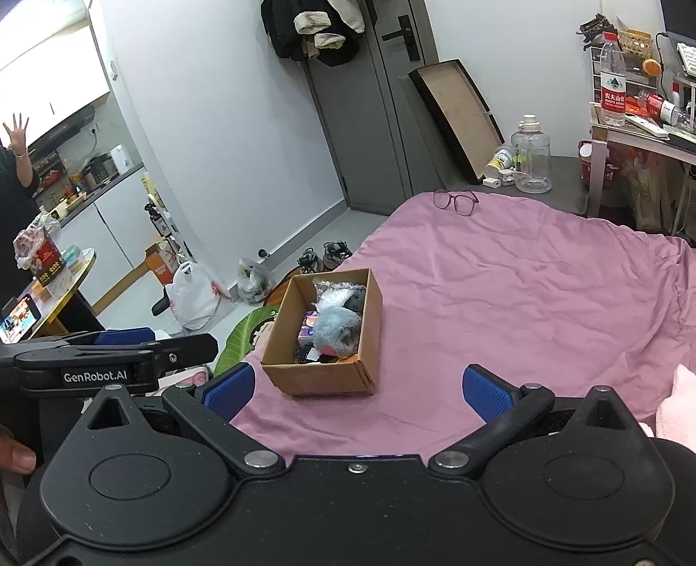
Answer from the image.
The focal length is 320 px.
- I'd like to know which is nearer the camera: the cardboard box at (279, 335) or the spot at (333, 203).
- The cardboard box at (279, 335)
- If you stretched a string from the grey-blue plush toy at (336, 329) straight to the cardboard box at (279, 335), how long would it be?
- ~10.9 centimeters
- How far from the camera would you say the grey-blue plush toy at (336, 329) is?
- ~49.7 centimeters
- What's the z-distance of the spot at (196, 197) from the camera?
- ~133.5 centimeters
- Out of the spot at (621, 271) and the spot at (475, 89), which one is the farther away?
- The spot at (475, 89)
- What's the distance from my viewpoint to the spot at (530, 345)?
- ~45.4 centimeters
